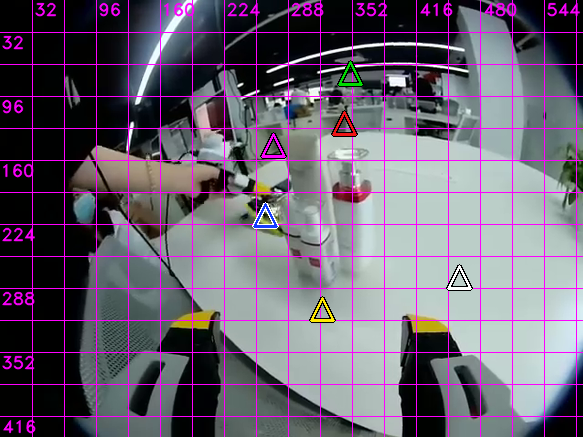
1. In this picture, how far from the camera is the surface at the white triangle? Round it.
Approximately 20 cm.
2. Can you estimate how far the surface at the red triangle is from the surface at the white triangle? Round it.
Approximately 258 cm.
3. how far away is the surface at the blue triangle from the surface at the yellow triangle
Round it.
Approximately 24 cm.
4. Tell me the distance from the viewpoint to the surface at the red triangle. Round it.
Approximately 229 cm.
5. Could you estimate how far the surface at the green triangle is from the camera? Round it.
Approximately 393 cm.
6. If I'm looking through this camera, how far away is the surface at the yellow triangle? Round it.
Approximately 23 cm.
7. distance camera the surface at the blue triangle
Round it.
Approximately 40 cm.
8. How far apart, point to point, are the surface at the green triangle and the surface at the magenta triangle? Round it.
Approximately 327 cm.
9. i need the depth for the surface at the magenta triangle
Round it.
Approximately 351 cm.
